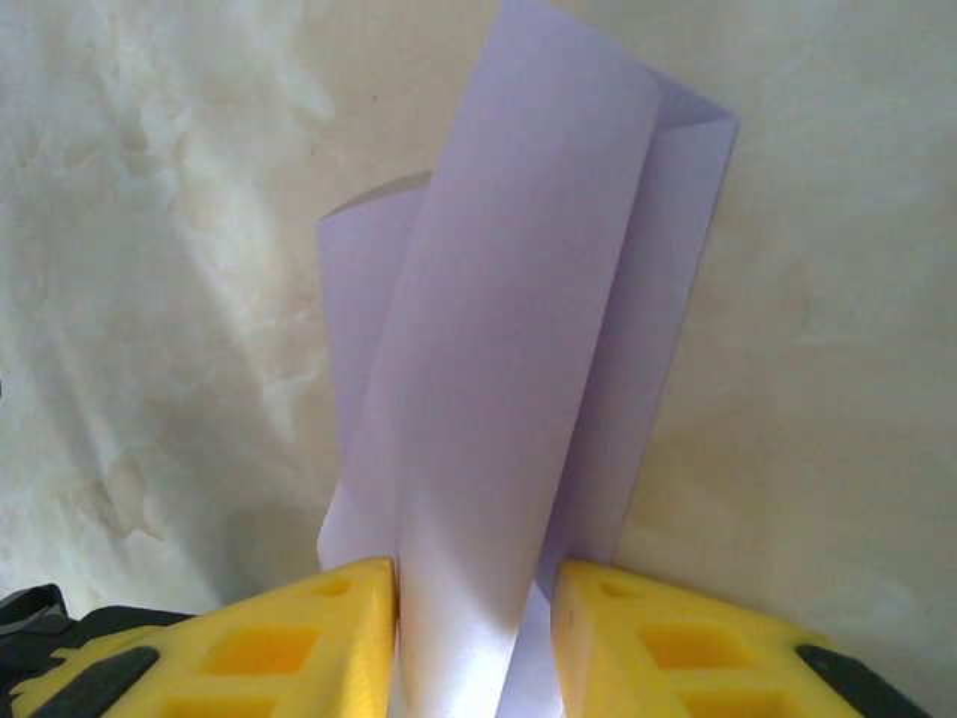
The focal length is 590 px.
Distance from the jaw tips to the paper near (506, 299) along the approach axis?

0.4 in

